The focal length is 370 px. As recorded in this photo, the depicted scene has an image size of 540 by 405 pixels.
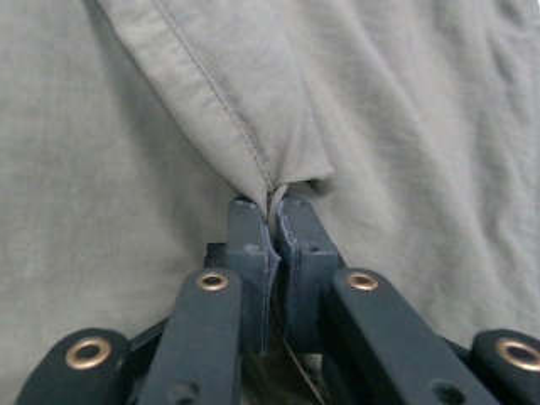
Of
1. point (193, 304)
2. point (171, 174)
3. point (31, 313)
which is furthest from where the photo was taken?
point (171, 174)

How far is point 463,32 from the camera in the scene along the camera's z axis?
7.73 inches

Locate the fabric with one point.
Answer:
(250, 110)

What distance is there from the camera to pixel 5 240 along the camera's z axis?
4.17 inches

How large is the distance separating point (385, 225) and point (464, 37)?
11.8 cm

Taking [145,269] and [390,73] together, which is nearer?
[145,269]

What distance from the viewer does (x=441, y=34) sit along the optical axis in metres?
0.198

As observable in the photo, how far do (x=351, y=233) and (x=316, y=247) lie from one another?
0.064 m

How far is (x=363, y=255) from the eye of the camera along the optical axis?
0.140m

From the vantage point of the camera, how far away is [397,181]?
0.159 m

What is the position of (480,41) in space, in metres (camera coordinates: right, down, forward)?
(0.106, -0.082, 0.196)

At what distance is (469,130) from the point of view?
0.184 metres

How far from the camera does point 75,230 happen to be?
0.118 metres

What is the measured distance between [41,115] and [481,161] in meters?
0.189

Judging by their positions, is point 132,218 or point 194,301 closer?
point 194,301

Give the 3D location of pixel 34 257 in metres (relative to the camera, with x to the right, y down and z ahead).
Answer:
(-0.074, 0.017, 0.109)

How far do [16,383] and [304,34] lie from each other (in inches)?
6.89

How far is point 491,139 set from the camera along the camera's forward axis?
18.1 centimetres
